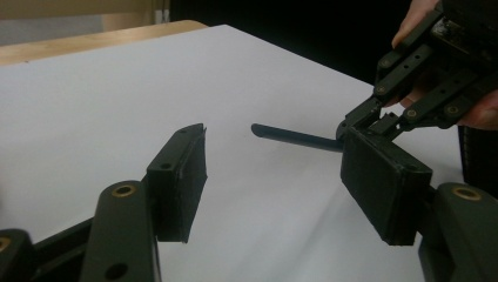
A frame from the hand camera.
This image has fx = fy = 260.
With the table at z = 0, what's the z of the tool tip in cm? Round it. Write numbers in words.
ten centimetres
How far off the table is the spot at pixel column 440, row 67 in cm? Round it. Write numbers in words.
thirteen centimetres
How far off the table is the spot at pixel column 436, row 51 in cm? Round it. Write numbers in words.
fourteen centimetres
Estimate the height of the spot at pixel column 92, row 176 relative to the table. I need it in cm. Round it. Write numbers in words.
zero centimetres
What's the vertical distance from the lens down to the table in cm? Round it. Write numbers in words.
seventeen centimetres
